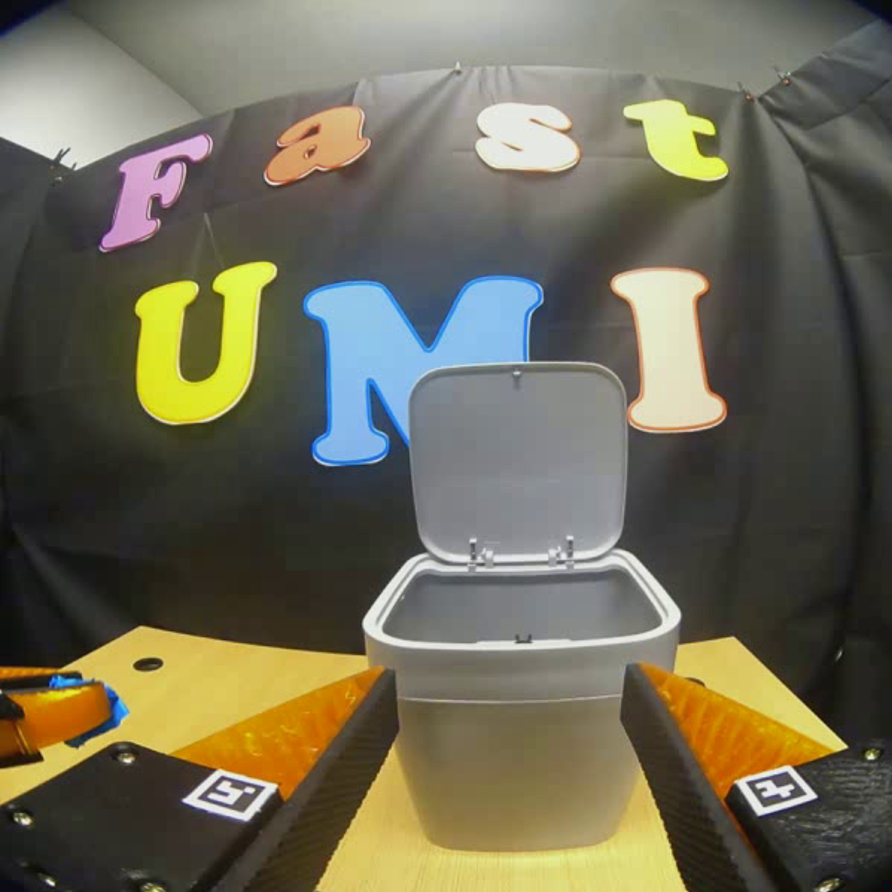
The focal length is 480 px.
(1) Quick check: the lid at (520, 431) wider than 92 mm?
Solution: Yes.
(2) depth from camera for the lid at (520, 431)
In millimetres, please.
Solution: Roughly 421 mm.
